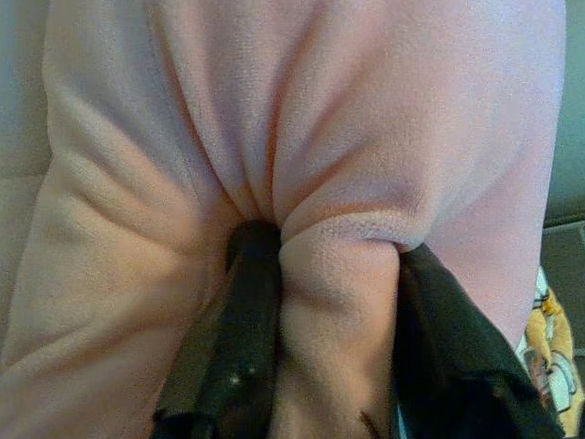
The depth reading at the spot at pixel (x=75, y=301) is 9.1 cm.
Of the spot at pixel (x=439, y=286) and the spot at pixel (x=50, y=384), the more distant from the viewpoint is the spot at pixel (x=50, y=384).
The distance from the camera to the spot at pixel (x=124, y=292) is 9.2 cm.
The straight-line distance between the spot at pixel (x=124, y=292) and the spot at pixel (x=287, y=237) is 4.2 cm.
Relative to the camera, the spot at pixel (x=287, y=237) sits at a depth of 8.3 cm.
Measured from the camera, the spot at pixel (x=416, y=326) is 6.2 cm away.
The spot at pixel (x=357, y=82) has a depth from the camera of 7.5 cm.
